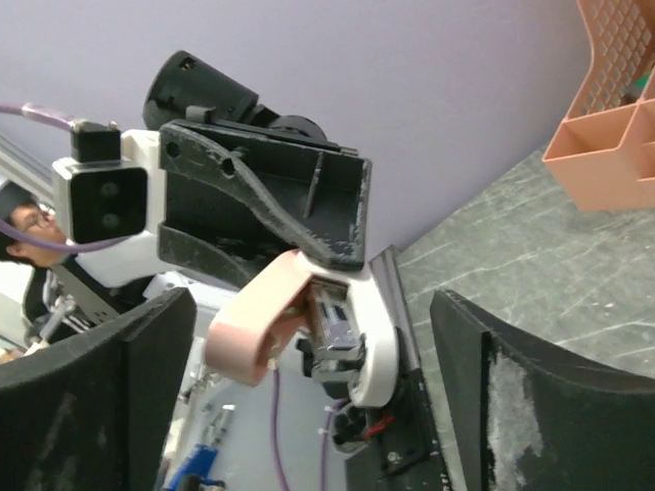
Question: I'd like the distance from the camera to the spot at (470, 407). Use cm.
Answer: about 10.9 cm

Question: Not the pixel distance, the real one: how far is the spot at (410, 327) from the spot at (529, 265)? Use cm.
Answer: about 17.7 cm

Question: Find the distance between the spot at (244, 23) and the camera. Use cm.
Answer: about 59.2 cm

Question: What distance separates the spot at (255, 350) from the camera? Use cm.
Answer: about 12.3 cm

